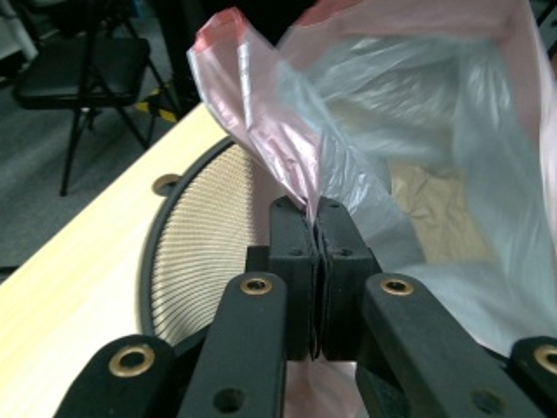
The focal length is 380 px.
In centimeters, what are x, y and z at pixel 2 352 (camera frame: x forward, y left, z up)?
(42.7, 31.8, -16.6)

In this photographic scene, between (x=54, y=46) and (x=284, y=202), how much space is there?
160.4cm

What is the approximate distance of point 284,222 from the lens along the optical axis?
0.311 feet

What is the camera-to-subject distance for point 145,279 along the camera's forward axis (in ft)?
0.576

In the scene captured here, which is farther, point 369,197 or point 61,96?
point 61,96

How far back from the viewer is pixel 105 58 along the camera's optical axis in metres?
1.252

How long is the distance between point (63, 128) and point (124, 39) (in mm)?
655

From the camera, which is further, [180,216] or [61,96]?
[61,96]

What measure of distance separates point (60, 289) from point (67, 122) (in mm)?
1577

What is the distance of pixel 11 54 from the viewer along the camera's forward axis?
192.8 cm

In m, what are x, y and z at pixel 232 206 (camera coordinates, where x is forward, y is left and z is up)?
(0.238, 0.029, 0.002)

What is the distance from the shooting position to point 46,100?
1.181m

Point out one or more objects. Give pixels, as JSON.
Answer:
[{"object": "bag", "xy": [427, 131]}]

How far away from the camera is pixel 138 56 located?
1283 mm

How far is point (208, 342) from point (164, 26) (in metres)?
1.828

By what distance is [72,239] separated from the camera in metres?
0.531

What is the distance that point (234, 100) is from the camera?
0.378ft
